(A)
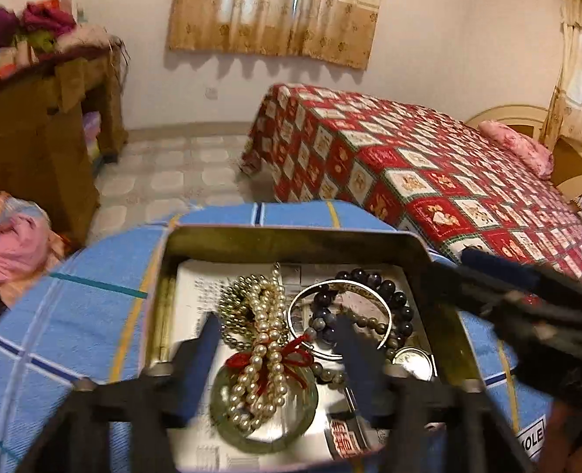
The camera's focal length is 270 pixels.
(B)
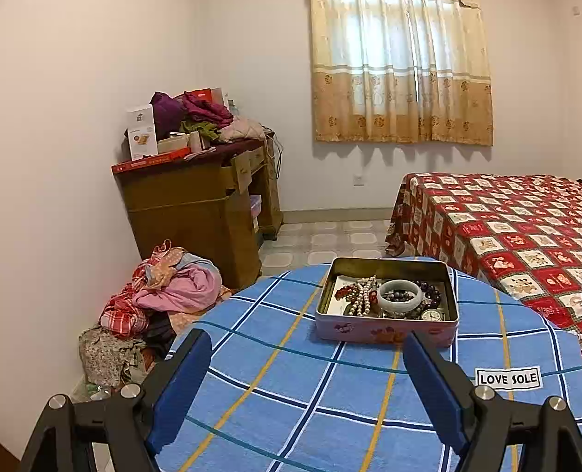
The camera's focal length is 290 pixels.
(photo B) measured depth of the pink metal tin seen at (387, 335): 351mm.
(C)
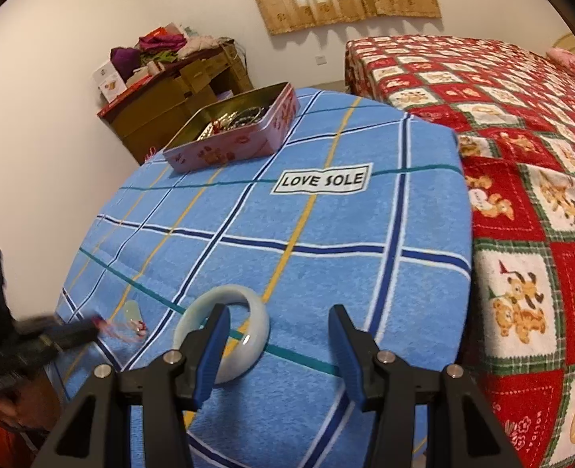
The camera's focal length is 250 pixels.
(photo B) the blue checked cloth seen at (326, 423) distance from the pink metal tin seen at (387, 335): 148mm.
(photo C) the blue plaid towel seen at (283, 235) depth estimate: 199mm.
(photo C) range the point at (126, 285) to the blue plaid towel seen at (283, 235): 186mm.
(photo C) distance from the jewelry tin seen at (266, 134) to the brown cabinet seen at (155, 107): 1210mm.
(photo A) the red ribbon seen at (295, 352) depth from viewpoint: 146mm.
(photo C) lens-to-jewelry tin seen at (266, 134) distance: 282mm.
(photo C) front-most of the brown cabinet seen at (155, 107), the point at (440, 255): The point at (440, 255).
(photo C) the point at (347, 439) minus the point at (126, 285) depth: -139mm.
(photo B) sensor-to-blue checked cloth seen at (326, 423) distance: 256mm.
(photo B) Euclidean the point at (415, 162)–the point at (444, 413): 2398mm.
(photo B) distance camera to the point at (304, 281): 521mm.
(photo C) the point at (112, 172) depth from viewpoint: 1186mm.
